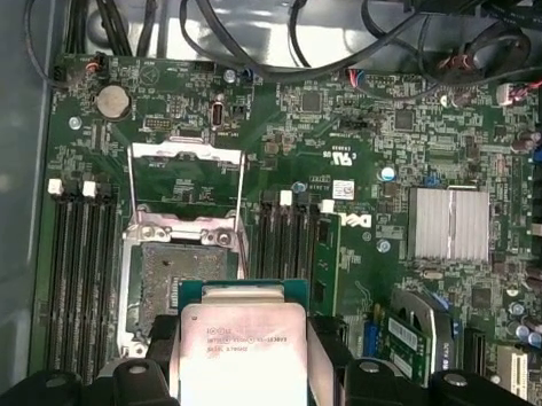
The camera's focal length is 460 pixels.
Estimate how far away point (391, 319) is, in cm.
24.4
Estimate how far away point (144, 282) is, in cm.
27.3
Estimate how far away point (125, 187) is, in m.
0.281
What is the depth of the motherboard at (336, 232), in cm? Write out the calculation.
True size ≈ 30.0 cm
Opposite edges: (42, 214), (531, 245)
Size in pixels = √((531 - 42)² + (245 - 214)²) = 490 px
Distance from the camera = focal length × true size / size in pixels = 460 × 30.0 / 490 = 28.2 cm
